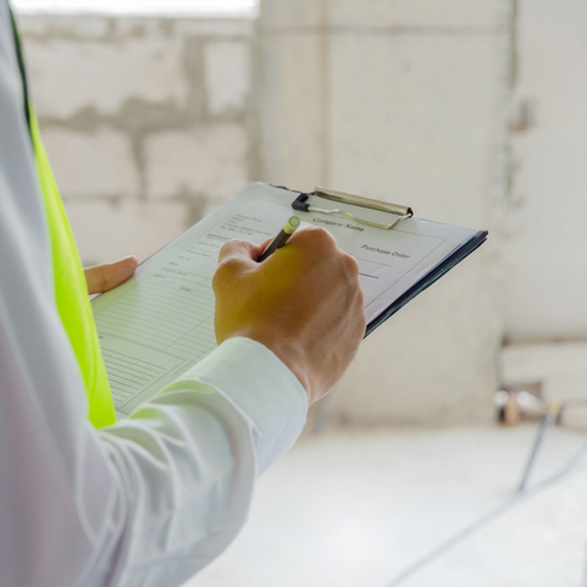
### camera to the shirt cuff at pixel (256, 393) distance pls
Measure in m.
about 0.674 m

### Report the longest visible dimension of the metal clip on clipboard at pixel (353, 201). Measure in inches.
about 3.9 in

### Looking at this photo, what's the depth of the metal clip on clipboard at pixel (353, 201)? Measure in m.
about 0.935 m

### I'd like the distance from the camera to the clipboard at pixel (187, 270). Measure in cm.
about 92.4 cm

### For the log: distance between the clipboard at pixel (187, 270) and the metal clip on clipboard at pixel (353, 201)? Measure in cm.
about 14.8 cm

